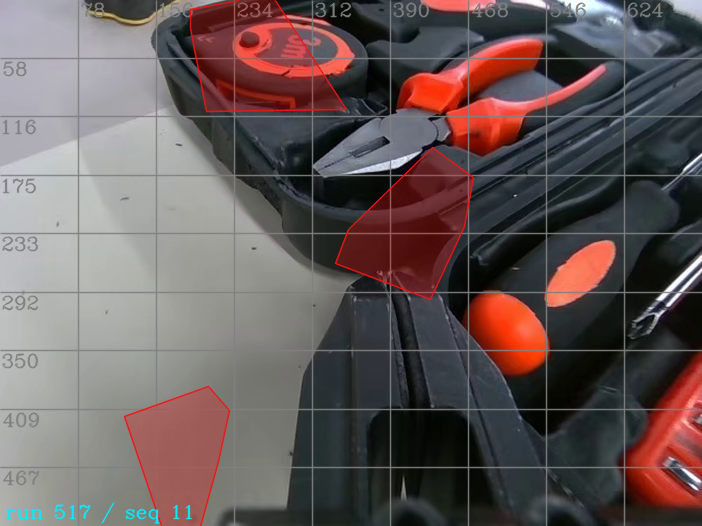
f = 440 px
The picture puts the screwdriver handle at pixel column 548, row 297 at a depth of ten centimetres.
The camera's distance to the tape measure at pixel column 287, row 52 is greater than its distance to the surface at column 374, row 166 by three centimetres.
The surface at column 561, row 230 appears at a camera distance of eleven centimetres.
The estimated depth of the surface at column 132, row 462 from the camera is nine centimetres.
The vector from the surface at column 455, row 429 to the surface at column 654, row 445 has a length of five centimetres.
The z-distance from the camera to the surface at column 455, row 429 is six centimetres.
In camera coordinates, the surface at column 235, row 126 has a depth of thirteen centimetres.
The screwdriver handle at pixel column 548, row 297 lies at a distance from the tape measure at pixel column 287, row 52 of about twelve centimetres.
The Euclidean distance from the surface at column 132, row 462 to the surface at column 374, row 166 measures ten centimetres.
